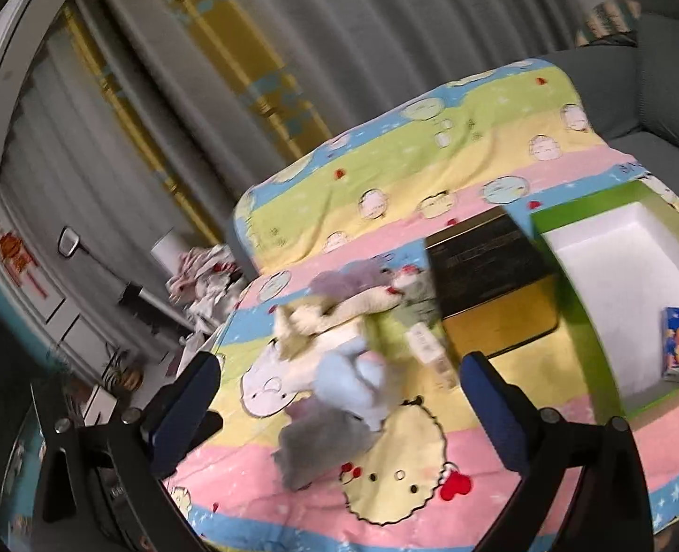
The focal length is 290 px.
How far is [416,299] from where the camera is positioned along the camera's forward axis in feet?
1.094

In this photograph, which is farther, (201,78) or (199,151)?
(199,151)

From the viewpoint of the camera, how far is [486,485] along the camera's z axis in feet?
0.589

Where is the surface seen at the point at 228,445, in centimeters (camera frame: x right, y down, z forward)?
(-18.1, 27.5, 38.5)

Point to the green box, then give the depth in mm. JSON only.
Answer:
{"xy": [572, 294], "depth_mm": 200}

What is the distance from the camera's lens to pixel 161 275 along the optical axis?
4.811 ft

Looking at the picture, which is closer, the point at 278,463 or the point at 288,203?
the point at 278,463

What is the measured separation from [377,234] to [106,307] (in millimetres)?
2056

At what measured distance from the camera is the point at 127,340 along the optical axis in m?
1.811

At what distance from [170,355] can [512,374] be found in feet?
7.277

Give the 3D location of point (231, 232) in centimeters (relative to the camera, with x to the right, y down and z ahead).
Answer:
(-32.7, -13.1, 82.1)

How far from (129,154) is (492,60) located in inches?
65.91

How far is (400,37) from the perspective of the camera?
0.750 metres

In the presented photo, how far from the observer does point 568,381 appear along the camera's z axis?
20.1 centimetres

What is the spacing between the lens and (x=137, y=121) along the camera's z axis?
0.927m

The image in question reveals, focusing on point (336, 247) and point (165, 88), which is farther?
point (165, 88)

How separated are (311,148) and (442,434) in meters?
1.050

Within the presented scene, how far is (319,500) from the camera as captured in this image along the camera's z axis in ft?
0.795
